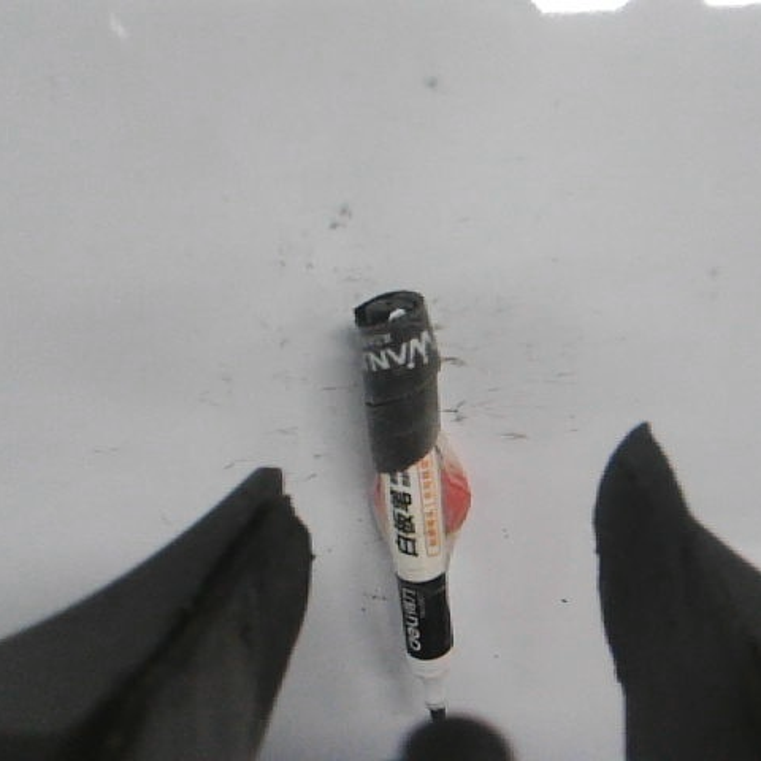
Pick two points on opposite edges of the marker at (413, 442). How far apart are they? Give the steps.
True size ≈ 11.0 cm
Edges: (392, 291), (444, 657)
Size in pixels = √((444 - 392)² + (657 - 291)²) = 370 px
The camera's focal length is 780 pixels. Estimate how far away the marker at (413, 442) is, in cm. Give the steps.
Depth = focal length · true size / size in pixels = 780 · 11.0 / 370 = 23.2 cm
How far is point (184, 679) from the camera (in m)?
0.075
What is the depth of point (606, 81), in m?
0.199
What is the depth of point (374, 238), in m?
0.215
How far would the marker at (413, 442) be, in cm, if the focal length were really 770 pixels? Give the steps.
Depth = focal length · true size / size in pixels = 770 · 11.0 / 370 = 22.9 cm
